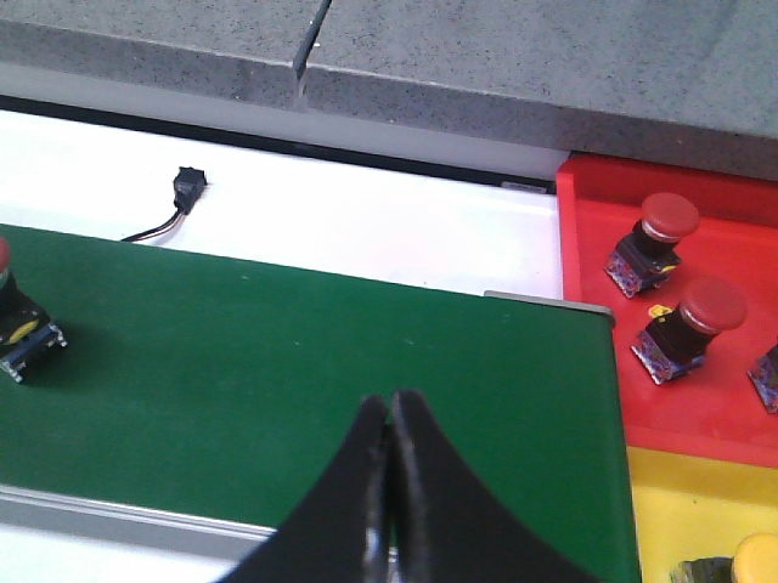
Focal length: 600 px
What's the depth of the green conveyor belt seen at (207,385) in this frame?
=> Approximately 30.8cm
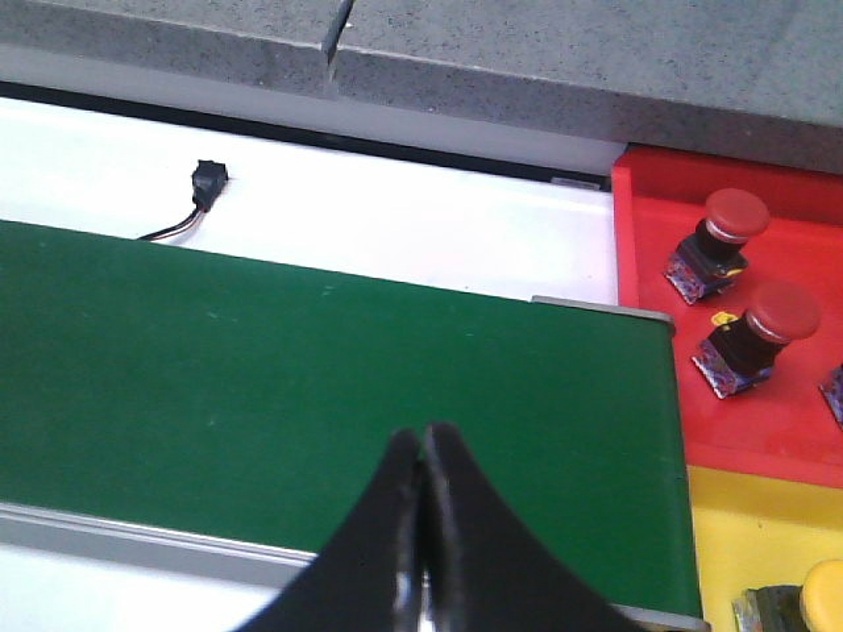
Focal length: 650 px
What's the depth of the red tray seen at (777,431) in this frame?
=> Approximately 39.0cm
